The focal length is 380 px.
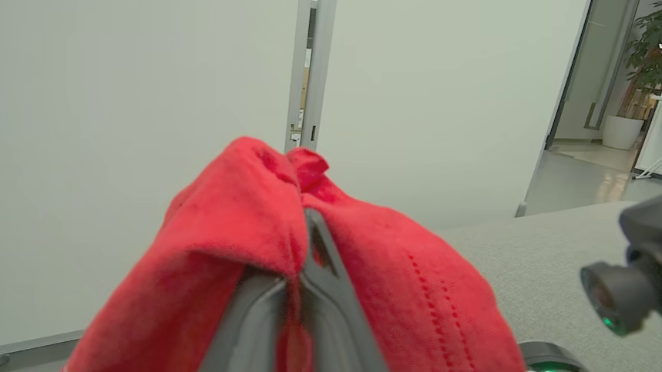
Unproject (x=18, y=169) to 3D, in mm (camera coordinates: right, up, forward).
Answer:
(-531, 32, 579)

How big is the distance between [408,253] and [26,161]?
0.726 meters

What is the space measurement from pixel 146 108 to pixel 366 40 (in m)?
0.509

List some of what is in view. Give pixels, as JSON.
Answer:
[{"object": "potted plant", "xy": [647, 51]}]

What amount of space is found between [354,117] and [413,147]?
0.739 feet

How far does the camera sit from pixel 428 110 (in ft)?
3.533

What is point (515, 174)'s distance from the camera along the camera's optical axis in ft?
4.604

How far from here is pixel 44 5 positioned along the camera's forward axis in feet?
1.800

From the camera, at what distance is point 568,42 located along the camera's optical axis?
1.327 metres

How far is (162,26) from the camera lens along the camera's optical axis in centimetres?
65.6

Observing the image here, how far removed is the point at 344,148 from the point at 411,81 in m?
0.245

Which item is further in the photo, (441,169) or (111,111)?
(441,169)

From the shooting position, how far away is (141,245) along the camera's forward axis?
2.398ft

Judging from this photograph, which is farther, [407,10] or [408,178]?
[408,178]

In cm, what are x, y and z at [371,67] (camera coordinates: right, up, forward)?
(9.0, 27.5, 93.3)

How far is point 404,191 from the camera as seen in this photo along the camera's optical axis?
1.123 meters

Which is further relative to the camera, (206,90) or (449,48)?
(449,48)

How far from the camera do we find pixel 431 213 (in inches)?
48.05
